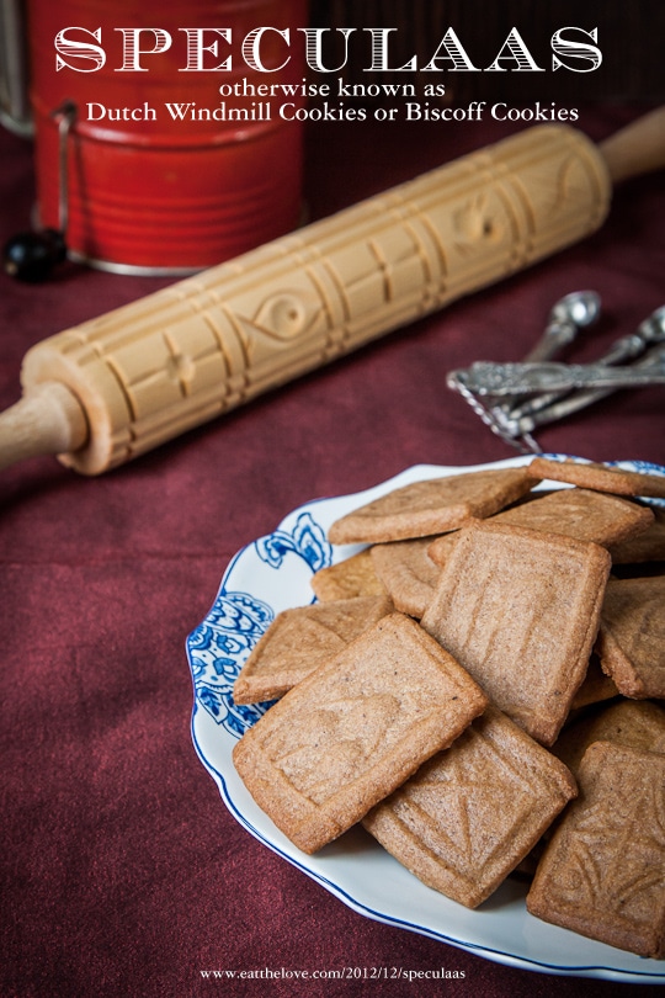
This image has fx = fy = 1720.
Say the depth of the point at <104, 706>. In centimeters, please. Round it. 55
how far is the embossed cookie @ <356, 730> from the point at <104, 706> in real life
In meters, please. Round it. 0.12
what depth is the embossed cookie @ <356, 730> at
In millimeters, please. 462
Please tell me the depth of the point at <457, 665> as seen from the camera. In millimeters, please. 462
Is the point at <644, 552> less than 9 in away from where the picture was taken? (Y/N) N
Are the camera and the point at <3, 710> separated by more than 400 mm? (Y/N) Y
